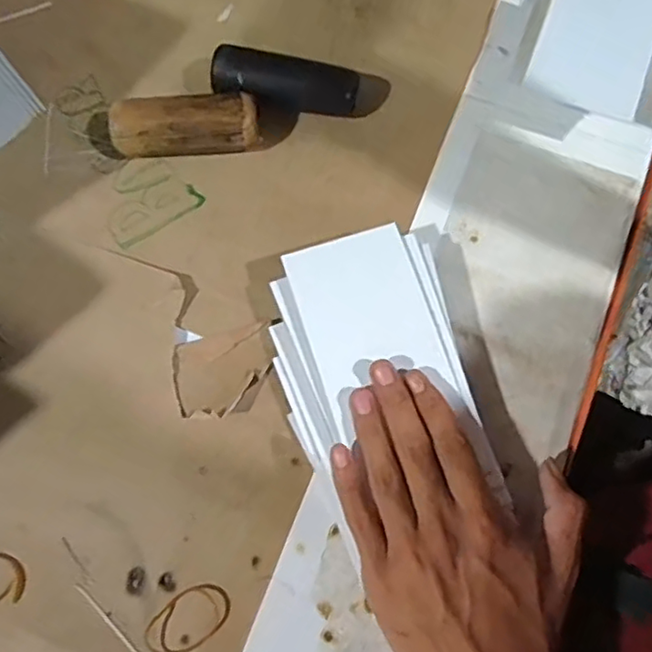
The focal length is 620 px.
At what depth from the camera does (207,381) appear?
39.7cm

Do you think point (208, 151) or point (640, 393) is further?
point (640, 393)

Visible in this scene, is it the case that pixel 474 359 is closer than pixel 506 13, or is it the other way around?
pixel 474 359

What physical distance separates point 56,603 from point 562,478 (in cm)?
30.0

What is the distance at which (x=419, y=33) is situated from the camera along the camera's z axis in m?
0.485

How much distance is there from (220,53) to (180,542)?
0.336 metres

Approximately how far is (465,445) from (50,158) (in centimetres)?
35.4

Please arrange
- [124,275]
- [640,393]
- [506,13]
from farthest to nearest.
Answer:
[640,393] > [506,13] > [124,275]

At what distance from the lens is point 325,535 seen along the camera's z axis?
365 millimetres

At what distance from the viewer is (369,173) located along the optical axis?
1.444 feet

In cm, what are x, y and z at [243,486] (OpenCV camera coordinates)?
(-5.0, 9.8, 37.8)

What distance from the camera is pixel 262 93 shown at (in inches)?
17.69

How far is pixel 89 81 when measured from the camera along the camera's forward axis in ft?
1.584

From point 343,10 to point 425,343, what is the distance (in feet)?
0.944

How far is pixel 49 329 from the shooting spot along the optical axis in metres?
0.411

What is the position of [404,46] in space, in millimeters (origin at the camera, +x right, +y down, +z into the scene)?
(61, -216, 481)

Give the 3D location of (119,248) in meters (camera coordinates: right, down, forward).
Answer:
(-0.140, -0.052, 0.427)

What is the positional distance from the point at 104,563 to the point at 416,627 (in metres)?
0.185

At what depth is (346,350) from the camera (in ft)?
1.231

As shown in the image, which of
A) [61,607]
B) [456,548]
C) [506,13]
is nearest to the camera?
[456,548]

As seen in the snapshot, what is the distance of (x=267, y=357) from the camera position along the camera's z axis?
0.400 meters

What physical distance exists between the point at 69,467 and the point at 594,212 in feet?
1.262

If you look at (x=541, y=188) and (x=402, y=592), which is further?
(x=541, y=188)
